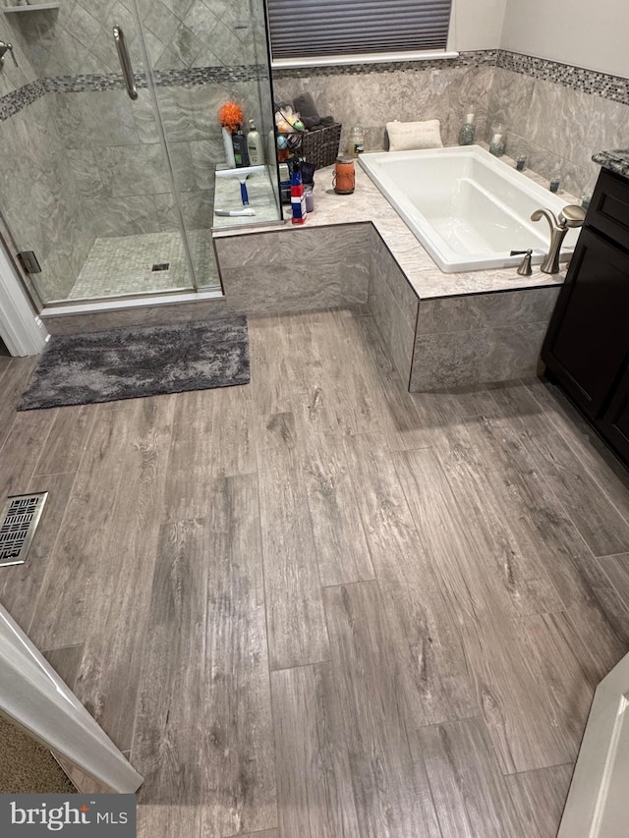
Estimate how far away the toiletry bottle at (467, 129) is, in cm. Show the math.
Edges: (470, 108), (465, 145)
True span ≈ 24.4 cm
Span in pixels = √((470 − 465)² + (145 − 108)²) = 37 px
Focal length ≈ 500 px
Distance from the camera = focal length × true span ÷ span in pixels = 500 × 24.4 ÷ 37 = 329.7 cm
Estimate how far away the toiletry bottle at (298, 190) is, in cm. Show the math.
Edges: (295, 164), (298, 224)
True span ≈ 30.2 cm
Span in pixels = √((298 − 295)² + (224 − 164)²) = 60 px
Distance from the camera = focal length × true span ÷ span in pixels = 500 × 30.2 ÷ 60 = 251.7 cm
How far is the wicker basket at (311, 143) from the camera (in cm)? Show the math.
Edges: (288, 145), (339, 145)
True span ≈ 30.9 cm
Span in pixels = 339 − 288 = 51 px
Distance from the camera = focal length × true span ÷ span in pixels = 500 × 30.9 ÷ 51 = 302.9 cm
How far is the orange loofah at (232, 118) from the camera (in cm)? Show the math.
Edges: (231, 101), (231, 132)
True span ≈ 18.8 cm
Span in pixels = 132 − 101 = 31 px
Distance from the camera = focal length × true span ÷ span in pixels = 500 × 18.8 ÷ 31 = 303.2 cm
